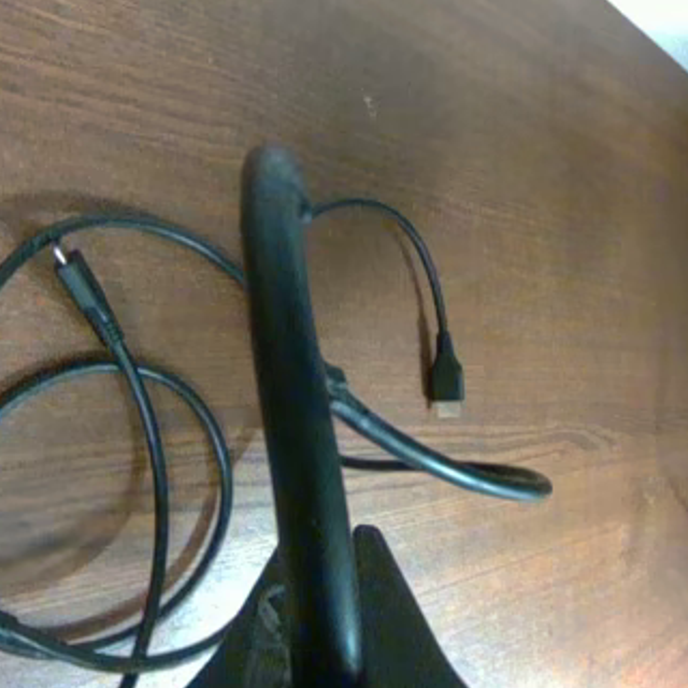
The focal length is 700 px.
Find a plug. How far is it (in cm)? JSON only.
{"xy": [448, 377], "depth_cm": 44.4}
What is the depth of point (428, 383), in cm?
44.2
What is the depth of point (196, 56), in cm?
32.6
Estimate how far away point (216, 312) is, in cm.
32.9
